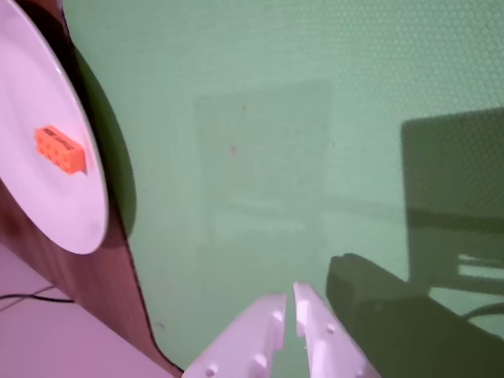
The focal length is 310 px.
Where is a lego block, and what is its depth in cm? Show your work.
Pixel: (60, 149)
Endpoints: (35, 133), (85, 167)
Size in pixels = √((85 − 35)² + (167 − 133)²) = 60 px
True size ≈ 3.9 cm
Depth = focal length × true size ÷ size in pixels = 310 × 3.9 ÷ 60 = 20.1 cm
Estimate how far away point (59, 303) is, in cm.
41.7
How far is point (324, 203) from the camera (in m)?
0.120
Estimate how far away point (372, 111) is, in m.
0.097
